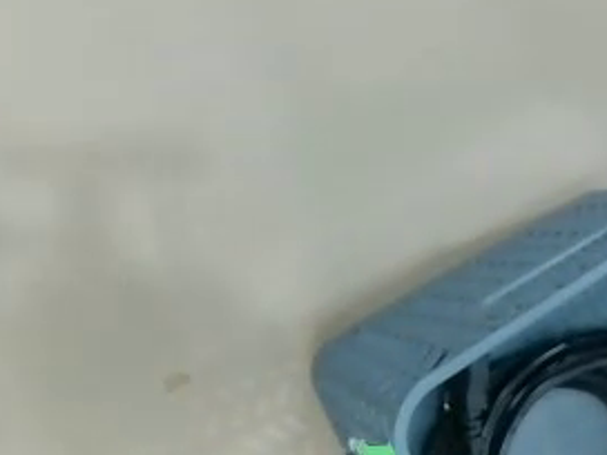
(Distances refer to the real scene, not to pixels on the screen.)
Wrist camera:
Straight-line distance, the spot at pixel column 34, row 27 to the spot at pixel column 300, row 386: 20.3 cm.
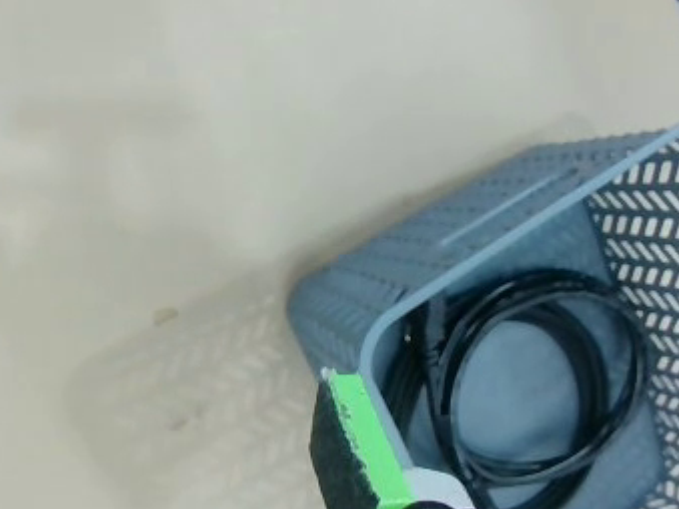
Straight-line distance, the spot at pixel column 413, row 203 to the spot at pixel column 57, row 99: 19.5 cm.
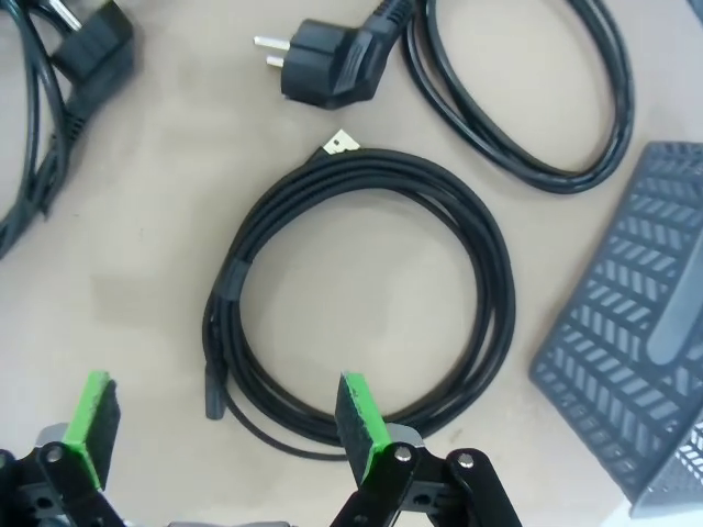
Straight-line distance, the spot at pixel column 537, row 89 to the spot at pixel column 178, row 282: 21.1 cm.
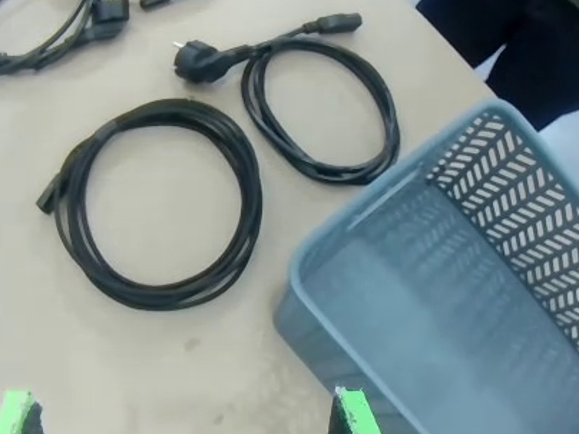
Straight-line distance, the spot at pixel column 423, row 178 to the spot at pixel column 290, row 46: 17.6 cm.
